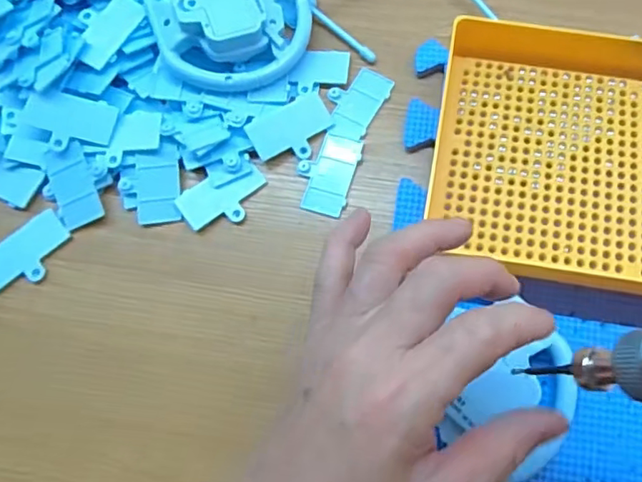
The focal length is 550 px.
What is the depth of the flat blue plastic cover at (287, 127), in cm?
35.1
